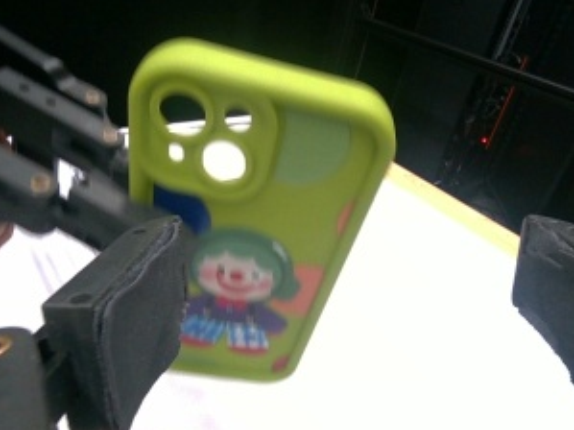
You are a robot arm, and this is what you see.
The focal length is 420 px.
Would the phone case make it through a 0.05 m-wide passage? no
